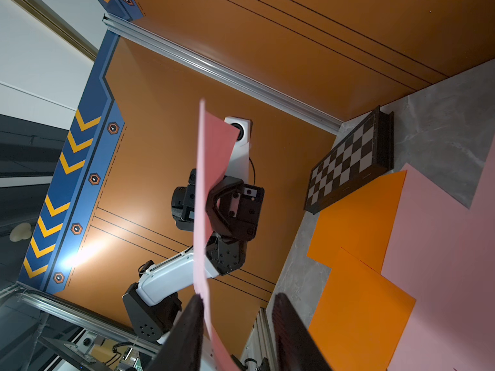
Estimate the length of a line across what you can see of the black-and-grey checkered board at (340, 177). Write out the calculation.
Actual size ≈ 30.5 cm
Opposite edges: (307, 209), (390, 130)
Apparent size = √((390 − 307)² + (209 − 130)²) = 115 px
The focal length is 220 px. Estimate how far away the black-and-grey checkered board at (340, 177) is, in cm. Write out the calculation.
Distance from the camera = focal length × actual size / apparent size = 220 × 30.5 / 115 = 58.3 cm
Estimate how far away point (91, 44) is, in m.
1.991
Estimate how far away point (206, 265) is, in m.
0.393
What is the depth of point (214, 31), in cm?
61.8
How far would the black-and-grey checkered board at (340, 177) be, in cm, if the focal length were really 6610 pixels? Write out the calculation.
Distance from the camera = focal length × actual size / apparent size = 6610 × 30.5 / 115 = 1753.1 cm
